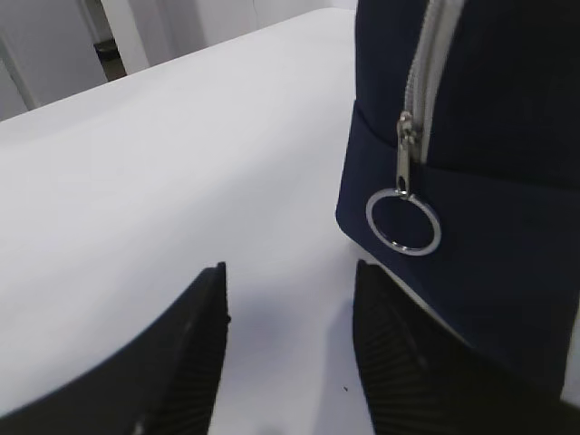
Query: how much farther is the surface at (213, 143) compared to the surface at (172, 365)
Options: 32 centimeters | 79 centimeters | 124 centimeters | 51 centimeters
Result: 32 centimeters
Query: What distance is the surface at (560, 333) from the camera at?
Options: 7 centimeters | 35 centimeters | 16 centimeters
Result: 16 centimeters
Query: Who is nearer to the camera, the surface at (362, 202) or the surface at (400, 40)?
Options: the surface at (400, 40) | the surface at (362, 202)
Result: the surface at (400, 40)
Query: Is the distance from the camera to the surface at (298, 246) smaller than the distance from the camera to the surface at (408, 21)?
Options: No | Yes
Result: No
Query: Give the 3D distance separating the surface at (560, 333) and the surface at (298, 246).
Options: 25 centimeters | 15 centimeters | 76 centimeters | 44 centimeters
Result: 15 centimeters
